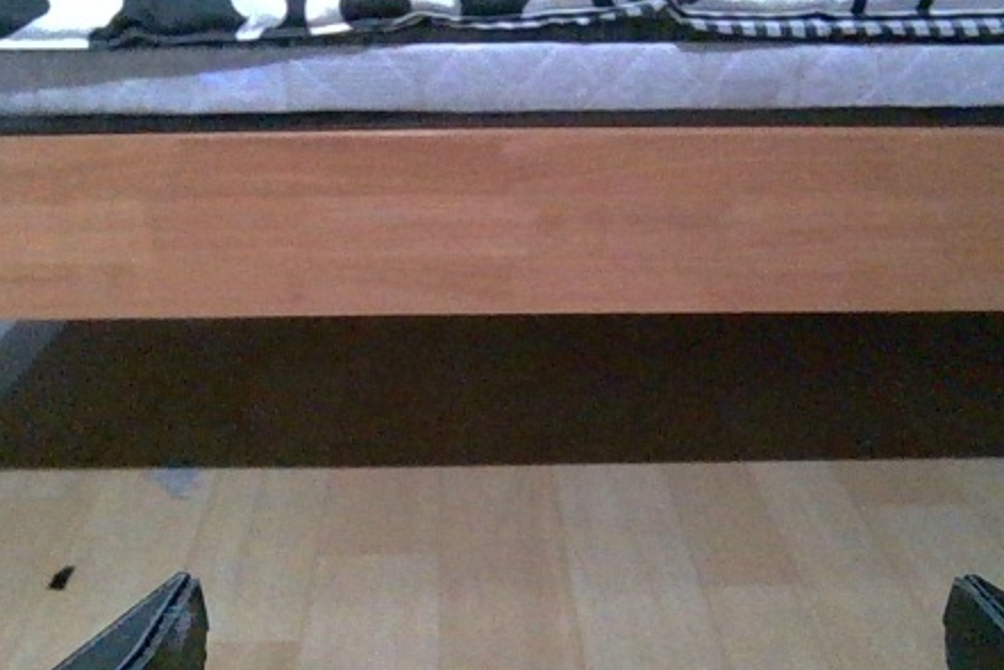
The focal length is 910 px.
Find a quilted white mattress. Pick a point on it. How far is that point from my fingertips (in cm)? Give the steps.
Where the fingertips would meet: pixel (565, 610), depth ≈ 10.0 cm
Quilted white mattress: pixel (491, 78), depth ≈ 75.8 cm
Forward = object depth − fingertip depth = 75.8 − 10.0 = 65.8 cm
Right of the fingertips ≈ -1.0 cm
Down from the fingertips ≈ -29.9 cm
Distance = √(forward² + right² + down²) = √(65.8² + (-1.0)² + (-29.9)²) = 72.3 cm
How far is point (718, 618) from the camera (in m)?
0.866
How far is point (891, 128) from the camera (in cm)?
76.9
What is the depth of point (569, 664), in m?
0.809
